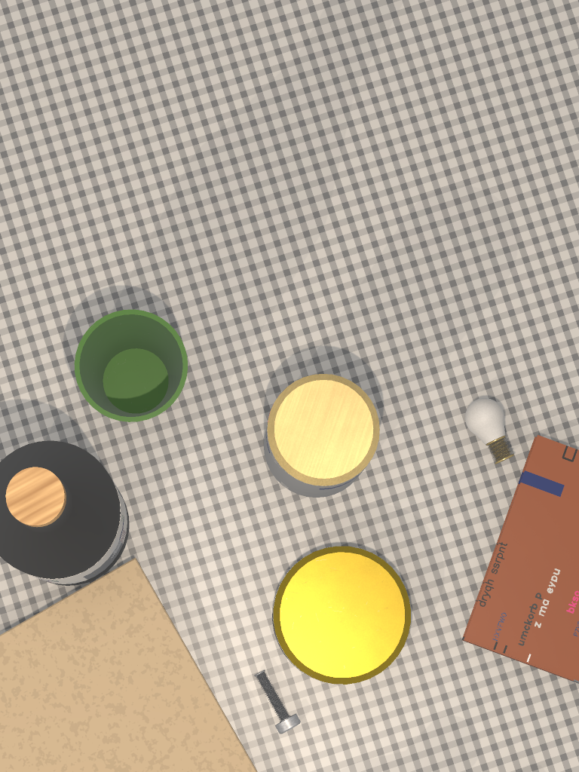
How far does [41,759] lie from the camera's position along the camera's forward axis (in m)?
1.579

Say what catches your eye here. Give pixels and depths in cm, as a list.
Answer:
- cup (130, 366): 162.6 cm
- can (341, 615): 158.2 cm

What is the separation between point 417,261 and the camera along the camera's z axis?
64.64 inches

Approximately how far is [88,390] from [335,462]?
0.523ft

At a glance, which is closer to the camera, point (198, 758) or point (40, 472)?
point (40, 472)

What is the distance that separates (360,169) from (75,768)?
41.8cm

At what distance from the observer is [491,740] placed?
1.612 metres

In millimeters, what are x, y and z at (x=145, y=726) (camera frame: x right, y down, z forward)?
(-89, 209, 1583)

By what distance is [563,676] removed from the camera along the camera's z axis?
5.262 feet

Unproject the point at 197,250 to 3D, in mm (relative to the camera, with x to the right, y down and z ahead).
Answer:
(-58, -86, 1639)

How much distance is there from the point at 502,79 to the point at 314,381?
0.892 ft

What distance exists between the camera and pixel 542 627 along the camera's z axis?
5.268ft

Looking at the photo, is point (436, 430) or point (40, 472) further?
point (436, 430)

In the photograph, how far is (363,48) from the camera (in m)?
1.655

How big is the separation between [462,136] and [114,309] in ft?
0.816

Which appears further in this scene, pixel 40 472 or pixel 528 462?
pixel 528 462

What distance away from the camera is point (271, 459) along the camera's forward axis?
1.554 meters

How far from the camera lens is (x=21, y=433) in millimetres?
1623
